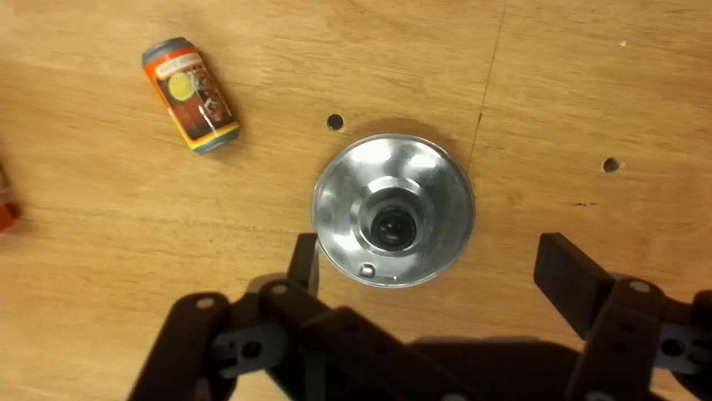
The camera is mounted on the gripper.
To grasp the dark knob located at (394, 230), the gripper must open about 2.5 centimetres.
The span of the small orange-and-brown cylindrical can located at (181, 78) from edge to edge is 2.8 centimetres.
